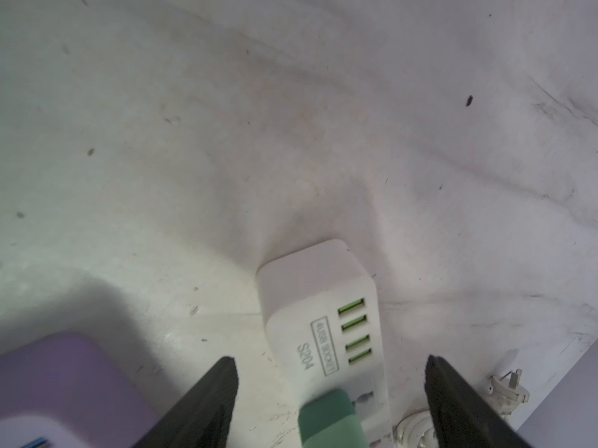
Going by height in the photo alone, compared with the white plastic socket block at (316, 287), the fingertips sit lower.
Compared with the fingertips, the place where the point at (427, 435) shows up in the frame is lower.
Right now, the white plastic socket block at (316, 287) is 30 mm from the gripper tips.
